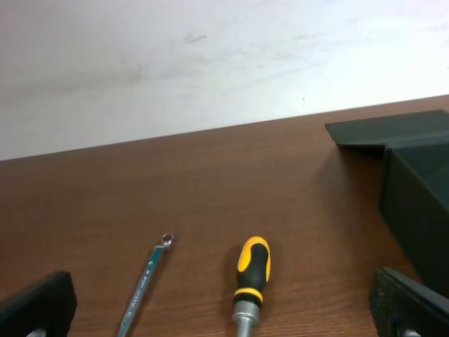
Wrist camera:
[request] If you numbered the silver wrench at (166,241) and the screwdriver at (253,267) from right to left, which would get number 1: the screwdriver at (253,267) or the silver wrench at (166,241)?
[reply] the screwdriver
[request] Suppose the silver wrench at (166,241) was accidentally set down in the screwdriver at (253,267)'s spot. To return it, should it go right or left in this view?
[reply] left
